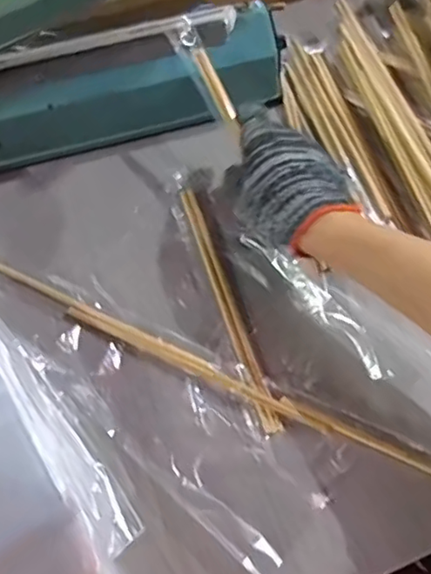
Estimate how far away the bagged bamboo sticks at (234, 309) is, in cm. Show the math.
Endpoints: (194, 189), (271, 435)
True size ~ 19.7 cm
Size in the image = sqrt((271 - 194)**2 + (435 - 189)**2) = 258 px
Focal length ~ 590 px
Depth = focal length * true size / size in the image = 590 * 19.7 / 258 = 45.1 cm
